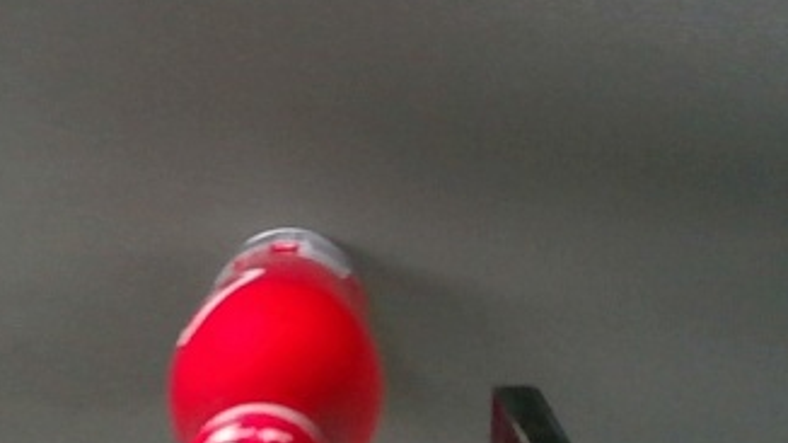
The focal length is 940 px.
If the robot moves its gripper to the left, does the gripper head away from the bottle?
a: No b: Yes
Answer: b
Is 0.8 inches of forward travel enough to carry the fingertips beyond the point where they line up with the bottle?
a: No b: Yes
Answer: a
